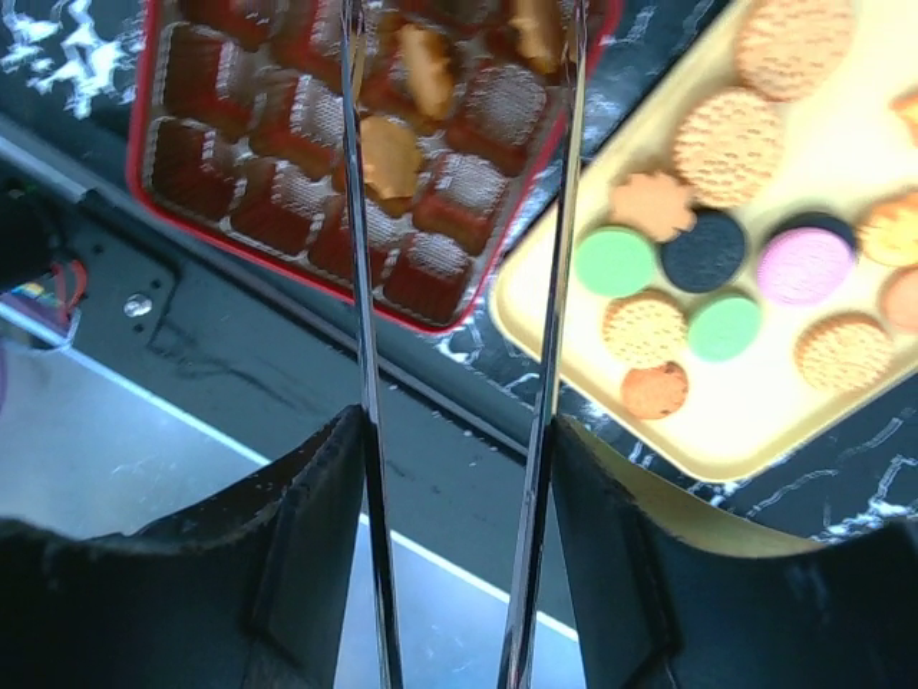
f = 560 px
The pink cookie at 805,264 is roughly 4.6 centimetres across.
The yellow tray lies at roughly 35.8 centimetres from the camera.
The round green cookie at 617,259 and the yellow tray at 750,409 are 14.0 centimetres apart.
